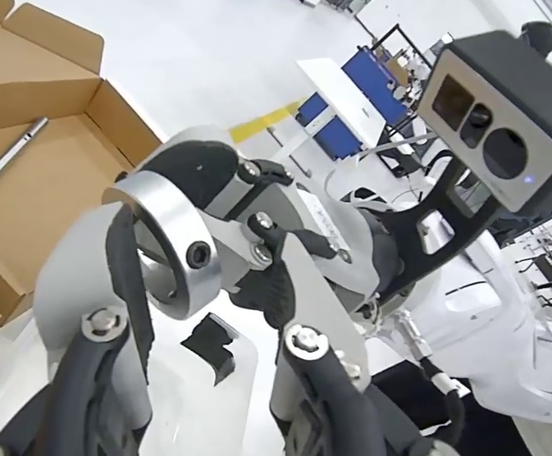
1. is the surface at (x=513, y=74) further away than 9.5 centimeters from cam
yes
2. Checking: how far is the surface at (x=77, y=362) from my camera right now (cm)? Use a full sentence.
The camera is separated from the surface at (x=77, y=362) by 7.1 centimeters.
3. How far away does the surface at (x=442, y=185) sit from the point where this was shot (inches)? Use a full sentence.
The z-distance from the camera to the surface at (x=442, y=185) is 8.3 inches.
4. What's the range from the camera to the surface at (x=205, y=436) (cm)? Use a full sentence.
Along the camera's viewing axis, the surface at (x=205, y=436) is 40.1 centimeters out.
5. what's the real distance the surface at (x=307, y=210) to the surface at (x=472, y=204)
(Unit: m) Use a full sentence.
Going straight from the surface at (x=307, y=210) to the surface at (x=472, y=204) covers 0.082 meters.
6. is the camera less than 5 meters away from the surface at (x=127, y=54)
yes
